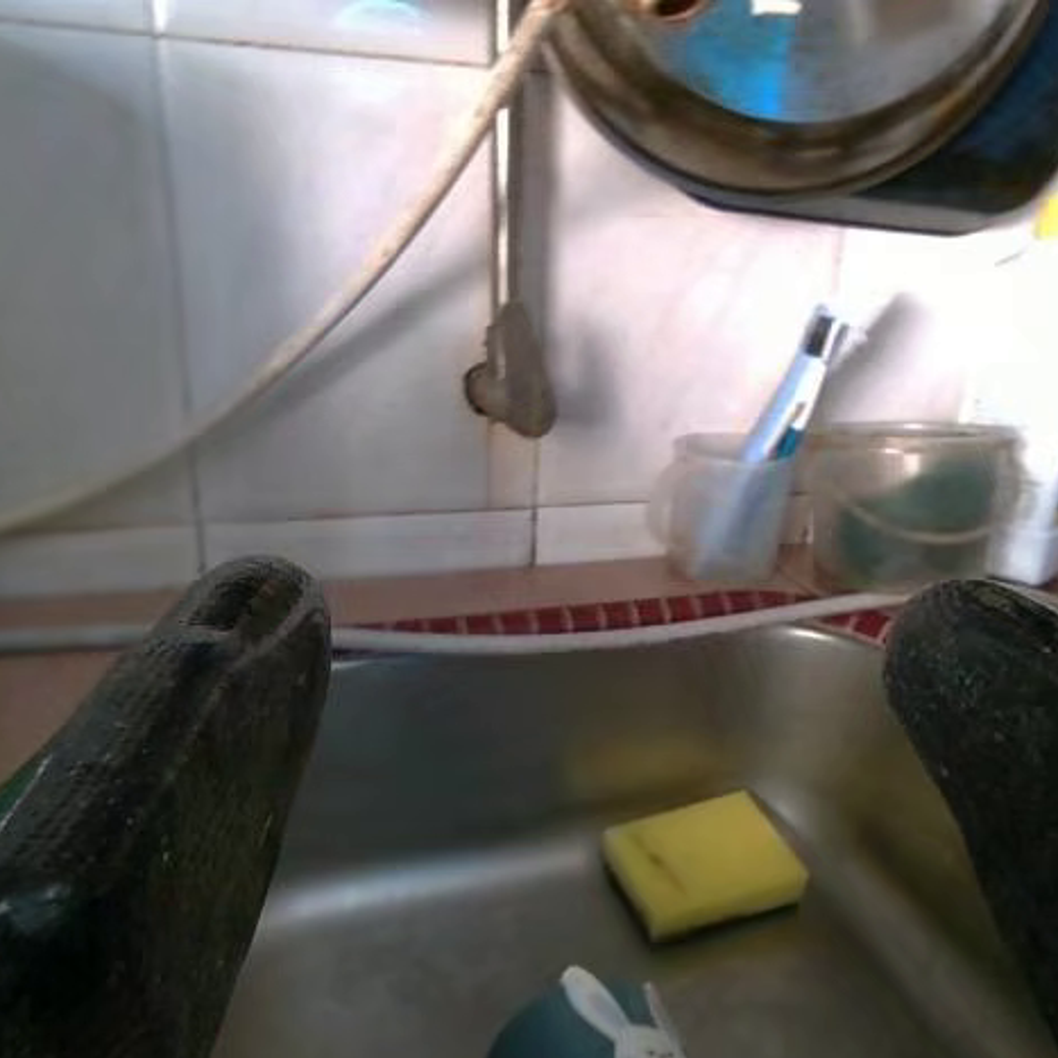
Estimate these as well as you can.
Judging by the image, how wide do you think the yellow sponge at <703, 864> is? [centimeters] Something like 6.7 centimeters.
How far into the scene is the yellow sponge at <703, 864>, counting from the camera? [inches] It's 19.8 inches away.
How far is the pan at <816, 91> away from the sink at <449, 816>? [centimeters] About 41.5 centimeters.
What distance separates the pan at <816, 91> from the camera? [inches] Depth: 17.3 inches.
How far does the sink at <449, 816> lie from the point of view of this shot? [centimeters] It's about 49.4 centimeters away.
